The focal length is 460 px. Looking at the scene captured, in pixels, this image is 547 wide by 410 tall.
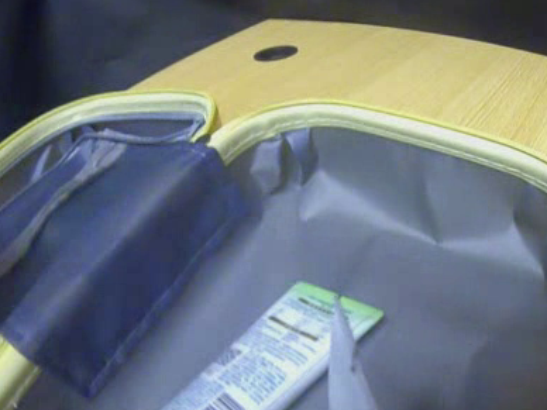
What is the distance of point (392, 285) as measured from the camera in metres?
0.219

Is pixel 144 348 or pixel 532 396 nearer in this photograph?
pixel 532 396

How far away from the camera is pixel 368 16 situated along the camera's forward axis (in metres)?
0.605

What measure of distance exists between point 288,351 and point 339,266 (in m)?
0.064

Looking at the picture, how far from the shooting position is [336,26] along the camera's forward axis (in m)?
0.632

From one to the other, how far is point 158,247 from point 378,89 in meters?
0.312

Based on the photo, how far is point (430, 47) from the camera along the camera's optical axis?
0.500m

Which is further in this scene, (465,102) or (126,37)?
(126,37)

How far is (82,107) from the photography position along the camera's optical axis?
321 millimetres

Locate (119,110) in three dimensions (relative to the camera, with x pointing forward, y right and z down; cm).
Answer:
(31.2, -10.8, -8.0)

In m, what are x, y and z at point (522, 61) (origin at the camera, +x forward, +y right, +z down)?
(0.436, 0.253, -0.195)

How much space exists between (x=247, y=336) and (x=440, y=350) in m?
0.087

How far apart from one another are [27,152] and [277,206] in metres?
0.208

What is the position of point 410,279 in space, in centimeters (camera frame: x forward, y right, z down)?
(21.9, 6.8, 4.0)

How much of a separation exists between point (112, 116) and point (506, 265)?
27.4 cm

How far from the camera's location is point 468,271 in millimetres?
215

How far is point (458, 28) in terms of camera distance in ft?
1.747

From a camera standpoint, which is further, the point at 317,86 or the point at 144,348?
the point at 317,86

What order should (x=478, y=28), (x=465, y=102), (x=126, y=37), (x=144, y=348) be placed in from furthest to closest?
(x=126, y=37), (x=478, y=28), (x=465, y=102), (x=144, y=348)

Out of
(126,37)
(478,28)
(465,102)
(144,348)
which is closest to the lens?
(144,348)

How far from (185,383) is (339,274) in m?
0.097

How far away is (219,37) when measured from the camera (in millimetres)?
662

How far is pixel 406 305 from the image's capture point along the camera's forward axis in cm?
20.8
